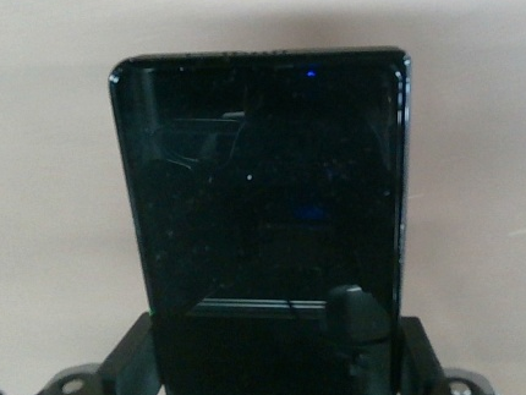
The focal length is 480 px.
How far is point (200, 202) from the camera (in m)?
0.12
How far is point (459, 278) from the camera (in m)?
0.23
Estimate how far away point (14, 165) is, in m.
0.22
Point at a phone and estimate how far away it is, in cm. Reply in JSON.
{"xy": [266, 158], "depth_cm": 11.4}
